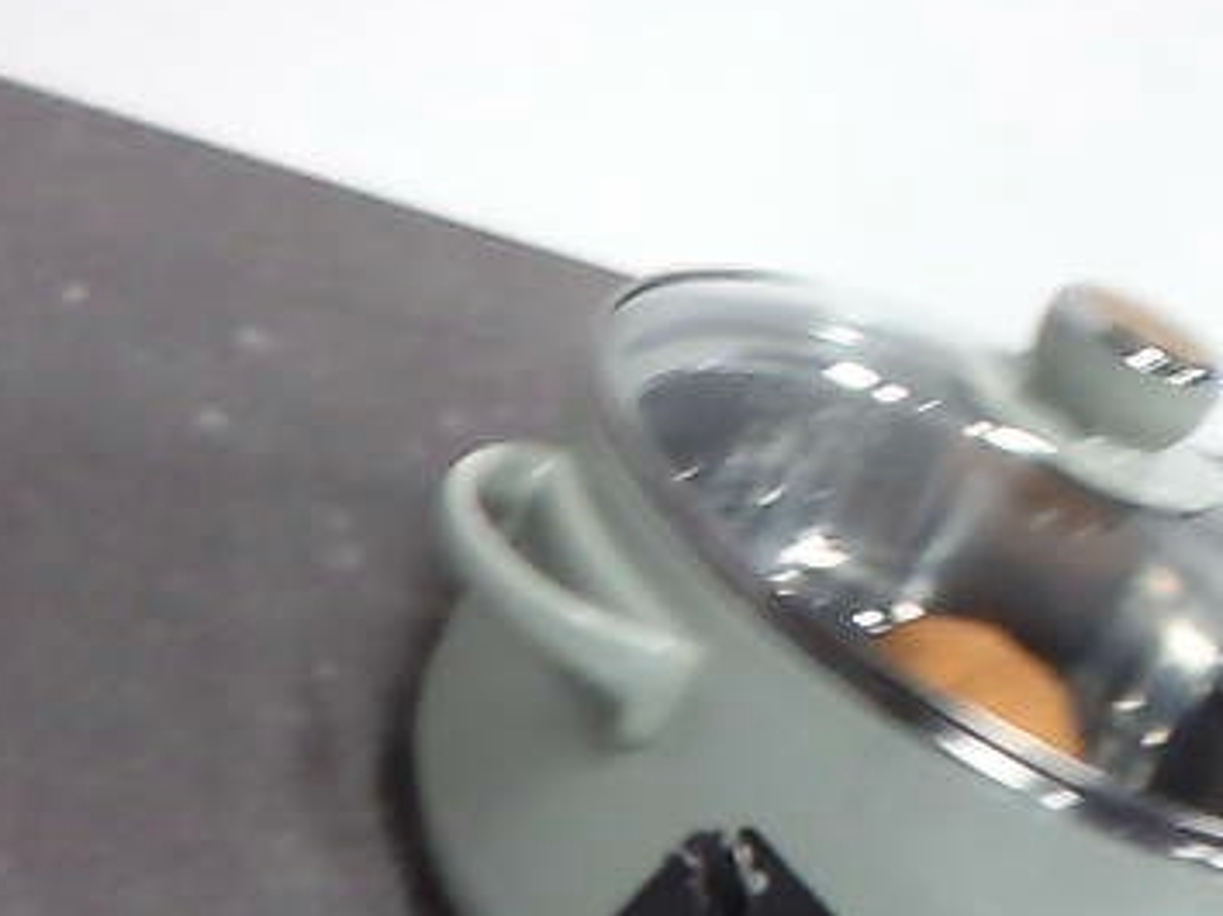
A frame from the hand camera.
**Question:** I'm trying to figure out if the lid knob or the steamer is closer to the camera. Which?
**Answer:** the steamer

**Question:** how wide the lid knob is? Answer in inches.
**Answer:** approximately 1.7 inches

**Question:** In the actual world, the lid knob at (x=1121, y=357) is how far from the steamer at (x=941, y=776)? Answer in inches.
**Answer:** approximately 4.6 inches

